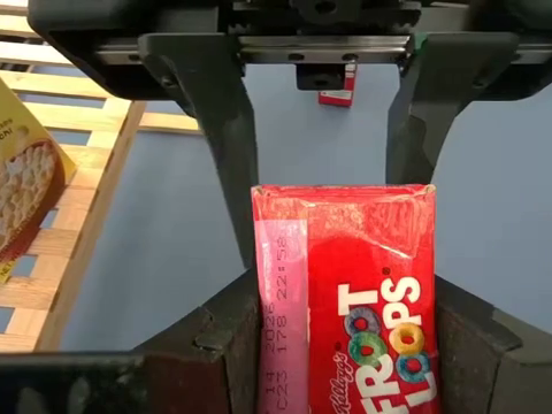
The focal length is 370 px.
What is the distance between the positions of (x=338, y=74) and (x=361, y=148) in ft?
0.978

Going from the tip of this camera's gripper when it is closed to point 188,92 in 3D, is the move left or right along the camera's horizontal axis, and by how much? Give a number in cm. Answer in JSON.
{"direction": "left", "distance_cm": 4.4}

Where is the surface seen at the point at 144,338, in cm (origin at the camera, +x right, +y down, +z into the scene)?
(-11.6, 11.7, 33.7)

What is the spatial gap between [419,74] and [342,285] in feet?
0.218

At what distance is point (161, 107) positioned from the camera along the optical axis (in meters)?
0.462

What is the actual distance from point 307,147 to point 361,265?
0.371 m

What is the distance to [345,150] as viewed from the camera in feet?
1.407

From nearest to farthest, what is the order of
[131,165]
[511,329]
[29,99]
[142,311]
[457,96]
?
[511,329] → [457,96] → [29,99] → [142,311] → [131,165]

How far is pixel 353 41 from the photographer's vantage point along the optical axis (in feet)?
0.395

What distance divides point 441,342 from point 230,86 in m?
0.092

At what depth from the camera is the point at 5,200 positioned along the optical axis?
6.92 inches

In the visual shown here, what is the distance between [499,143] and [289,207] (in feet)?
1.488

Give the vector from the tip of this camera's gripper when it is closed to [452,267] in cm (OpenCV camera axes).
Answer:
(15.9, 4.0, 25.1)

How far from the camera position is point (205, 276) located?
1.189 ft

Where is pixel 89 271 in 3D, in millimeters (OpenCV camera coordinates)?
(-178, 62, 368)

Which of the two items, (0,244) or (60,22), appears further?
(0,244)

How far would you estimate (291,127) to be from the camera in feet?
1.461

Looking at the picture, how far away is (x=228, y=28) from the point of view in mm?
119

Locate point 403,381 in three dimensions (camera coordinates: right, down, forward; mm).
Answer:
(23, 32, 66)

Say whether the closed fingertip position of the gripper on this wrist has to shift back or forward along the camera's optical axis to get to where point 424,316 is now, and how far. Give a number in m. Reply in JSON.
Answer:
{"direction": "back", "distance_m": 0.030}

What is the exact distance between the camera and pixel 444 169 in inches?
16.28

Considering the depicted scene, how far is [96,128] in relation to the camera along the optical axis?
0.770ft

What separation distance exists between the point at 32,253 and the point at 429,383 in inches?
7.80

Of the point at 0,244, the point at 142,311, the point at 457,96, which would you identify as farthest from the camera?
the point at 142,311

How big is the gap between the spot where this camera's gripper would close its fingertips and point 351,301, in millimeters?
40

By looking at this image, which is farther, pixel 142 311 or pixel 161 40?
pixel 142 311

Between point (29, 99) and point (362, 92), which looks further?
point (362, 92)
